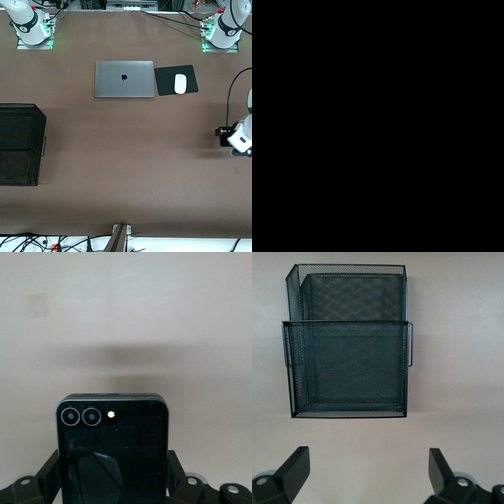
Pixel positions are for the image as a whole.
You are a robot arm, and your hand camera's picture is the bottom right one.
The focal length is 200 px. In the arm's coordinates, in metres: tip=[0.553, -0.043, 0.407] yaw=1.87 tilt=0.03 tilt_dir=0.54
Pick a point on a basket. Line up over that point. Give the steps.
Basket: pixel (346, 340)
Where the gripper would land: (378, 379)
Gap right in the image: about -0.083 m
Gap up in the image: about 0.105 m
Image right, in the arm's axes = (cos(yaw), sin(yaw)) = (cos(1.87), sin(1.87)) = (-0.295, 0.956)
Image up, in the arm's axes = (-sin(yaw), cos(yaw)) = (-0.956, -0.295)
Move = gap right * image right + gap up * image up = -0.083 * (-0.295, 0.956) + 0.105 * (-0.956, -0.295) = (-0.076, -0.110) m
New position = tip + move = (0.553, -0.043) + (-0.076, -0.110) = (0.477, -0.153) m
Distance to move = sqrt((-0.076)^2 + (-0.110)^2) = 0.134 m
Lined up before moving (within 0.02 m)? 0.134 >= 0.02, so no
